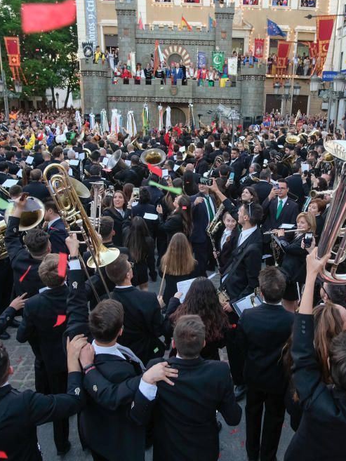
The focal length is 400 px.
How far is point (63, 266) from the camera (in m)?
3.545
